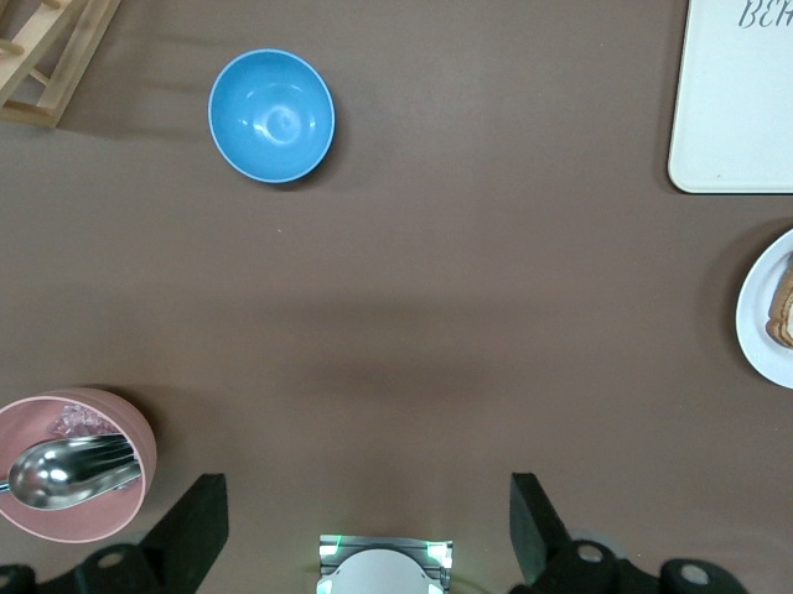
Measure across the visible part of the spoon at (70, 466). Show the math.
True size ≈ 8.8 cm
Endpoints: (62, 439), (82, 504)
Size in the image = sqrt((82 - 62)^2 + (504 - 439)^2) = 68 px
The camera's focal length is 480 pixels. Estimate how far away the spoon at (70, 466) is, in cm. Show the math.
Distance = focal length * true size / size in the image = 480 * 8.8 / 68 = 62.1 cm
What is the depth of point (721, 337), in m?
0.61
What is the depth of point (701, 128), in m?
0.55
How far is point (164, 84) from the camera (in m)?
0.54
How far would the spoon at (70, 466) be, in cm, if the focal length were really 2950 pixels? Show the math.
Distance = focal length * true size / size in the image = 2950 * 8.8 / 68 = 381.8 cm
